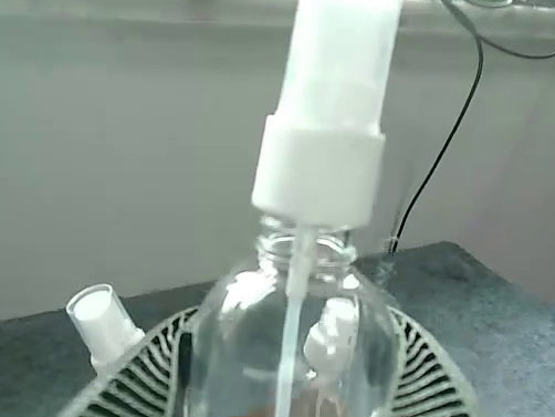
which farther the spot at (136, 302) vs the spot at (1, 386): the spot at (136, 302)
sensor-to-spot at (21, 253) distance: 0.40 m
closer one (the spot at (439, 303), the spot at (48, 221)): the spot at (48, 221)
